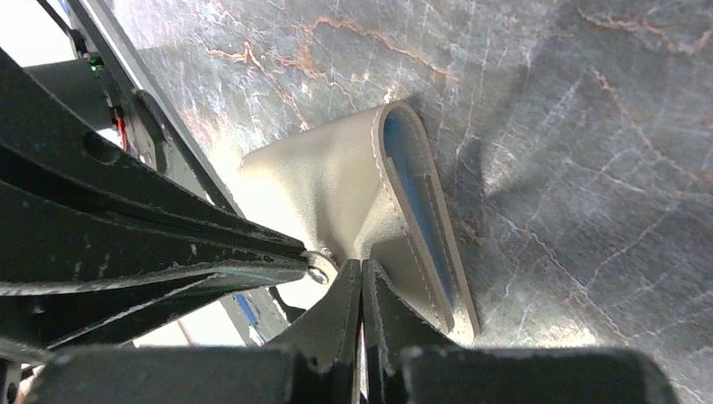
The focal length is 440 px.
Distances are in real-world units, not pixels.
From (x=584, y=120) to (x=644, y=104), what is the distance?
12 mm

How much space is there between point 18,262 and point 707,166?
0.125 m

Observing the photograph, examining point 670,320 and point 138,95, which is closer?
point 670,320

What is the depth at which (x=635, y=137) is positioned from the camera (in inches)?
3.34

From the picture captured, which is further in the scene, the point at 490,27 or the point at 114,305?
the point at 114,305

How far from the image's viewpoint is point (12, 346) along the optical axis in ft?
0.348

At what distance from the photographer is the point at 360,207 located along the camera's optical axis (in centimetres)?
13.7

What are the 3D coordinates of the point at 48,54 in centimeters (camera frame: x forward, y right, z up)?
(51.9, -35.6, 17.0)

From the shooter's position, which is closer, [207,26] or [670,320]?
[670,320]

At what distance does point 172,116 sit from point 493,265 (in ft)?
0.904

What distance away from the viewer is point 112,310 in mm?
124

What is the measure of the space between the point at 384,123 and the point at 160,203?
64 mm

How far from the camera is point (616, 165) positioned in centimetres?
8.9

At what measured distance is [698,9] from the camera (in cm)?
7.1

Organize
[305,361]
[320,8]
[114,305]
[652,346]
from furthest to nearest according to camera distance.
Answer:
[320,8] → [114,305] → [652,346] → [305,361]

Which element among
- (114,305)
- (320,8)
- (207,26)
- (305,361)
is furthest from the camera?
(207,26)

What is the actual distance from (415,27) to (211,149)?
197mm

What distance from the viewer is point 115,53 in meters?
0.378

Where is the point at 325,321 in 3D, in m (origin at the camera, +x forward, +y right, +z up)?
(0.090, -0.006, -0.025)

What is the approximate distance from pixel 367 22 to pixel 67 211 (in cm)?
9.4

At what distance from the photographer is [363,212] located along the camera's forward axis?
0.449ft

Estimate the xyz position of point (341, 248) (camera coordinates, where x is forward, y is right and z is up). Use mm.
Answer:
(153, -5, -16)

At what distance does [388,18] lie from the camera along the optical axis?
0.126 m
